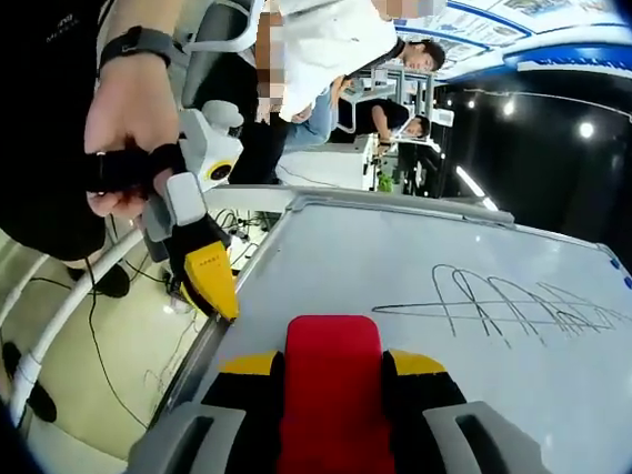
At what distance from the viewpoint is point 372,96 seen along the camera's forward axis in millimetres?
1784

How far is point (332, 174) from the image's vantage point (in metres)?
1.820

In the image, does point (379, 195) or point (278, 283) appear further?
point (379, 195)

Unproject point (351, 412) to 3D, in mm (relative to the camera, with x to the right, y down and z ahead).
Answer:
(14, 73, 78)

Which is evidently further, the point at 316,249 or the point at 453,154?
the point at 453,154

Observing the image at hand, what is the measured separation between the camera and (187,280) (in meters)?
0.150

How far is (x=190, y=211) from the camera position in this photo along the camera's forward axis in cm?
13.3

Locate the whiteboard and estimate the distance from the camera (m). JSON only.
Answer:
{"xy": [417, 269], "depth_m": 0.186}

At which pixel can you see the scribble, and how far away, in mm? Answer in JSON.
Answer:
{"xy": [505, 311], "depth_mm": 134}

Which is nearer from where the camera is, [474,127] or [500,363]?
[500,363]

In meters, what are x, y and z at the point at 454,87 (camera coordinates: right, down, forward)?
(2.866, -3.238, 3.571)

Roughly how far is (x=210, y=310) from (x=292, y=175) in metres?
1.845

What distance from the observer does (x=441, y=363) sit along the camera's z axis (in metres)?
0.111

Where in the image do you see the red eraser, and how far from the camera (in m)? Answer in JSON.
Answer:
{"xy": [333, 407], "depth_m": 0.080}

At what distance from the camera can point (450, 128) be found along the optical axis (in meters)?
3.951

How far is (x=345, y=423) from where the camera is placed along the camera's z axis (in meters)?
0.073

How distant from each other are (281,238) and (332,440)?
189 millimetres

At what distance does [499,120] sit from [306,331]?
4.072m

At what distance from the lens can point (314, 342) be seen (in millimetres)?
109

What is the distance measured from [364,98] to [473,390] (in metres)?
2.166
